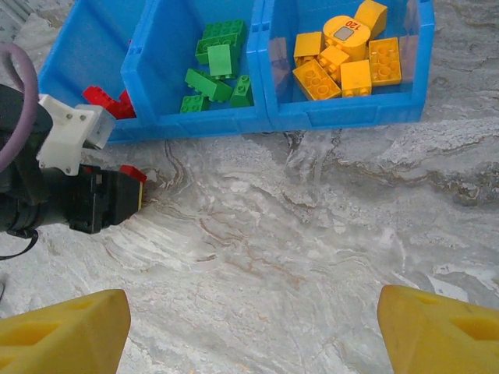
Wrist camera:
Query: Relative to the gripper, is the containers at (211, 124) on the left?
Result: yes
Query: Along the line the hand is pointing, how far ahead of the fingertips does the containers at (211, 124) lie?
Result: approx. 28.9 cm
